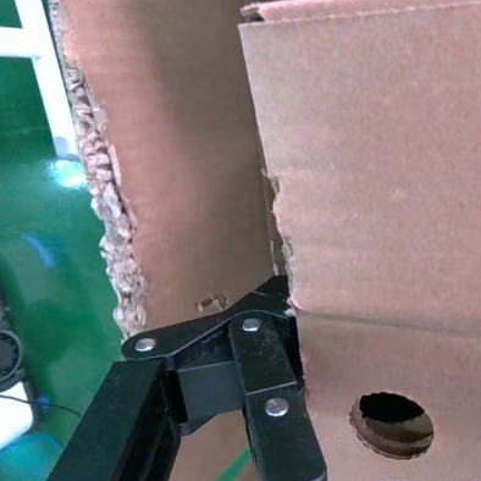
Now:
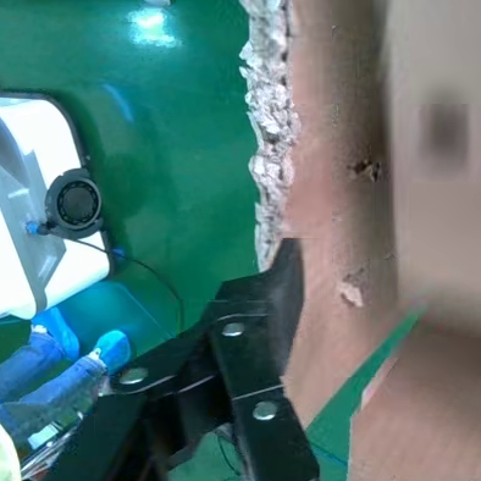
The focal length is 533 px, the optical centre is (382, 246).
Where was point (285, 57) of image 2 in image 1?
[130, 241]
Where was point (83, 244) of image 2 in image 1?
[3, 398]
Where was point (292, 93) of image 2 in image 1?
[138, 263]
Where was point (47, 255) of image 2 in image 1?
out of view
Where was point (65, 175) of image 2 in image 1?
out of view
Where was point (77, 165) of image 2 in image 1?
out of view
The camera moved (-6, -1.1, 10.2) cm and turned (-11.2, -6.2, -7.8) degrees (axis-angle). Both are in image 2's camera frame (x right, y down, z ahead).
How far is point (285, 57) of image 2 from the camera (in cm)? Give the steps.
Same point in image 1: (130, 241)
Lens distortion: small
Without the rotation = (130, 241) rotated by (11.2, 6.2, 7.8) degrees = (202, 108)
Shift in x = 202 − 285 = -83 px
Pixels from centre = 202 − 382 = -180 px
Depth = (focal length × move right − pixels from centre × move ahead) ÷ shift = (533 × (-6) − (-180) × 10.2) ÷ (-83) = (-3198 − (-1836)) ÷ (-83) = -1362 ÷ (-83) = 16.4 cm
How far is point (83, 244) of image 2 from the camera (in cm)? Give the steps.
Same point in image 1: (3, 398)
Lens distortion: too large to triangulate
Depth ≈ 172.6 cm
